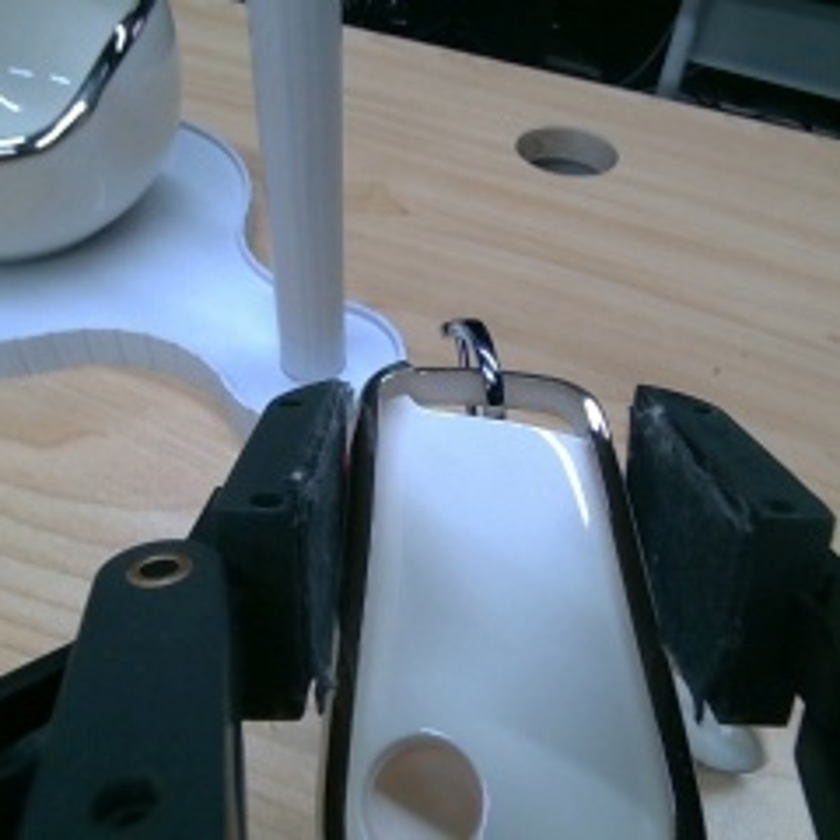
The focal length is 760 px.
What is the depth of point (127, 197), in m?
0.257
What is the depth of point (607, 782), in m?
0.075
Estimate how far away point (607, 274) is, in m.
0.302
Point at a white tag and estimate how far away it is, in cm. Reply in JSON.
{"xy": [491, 579], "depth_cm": 8.9}
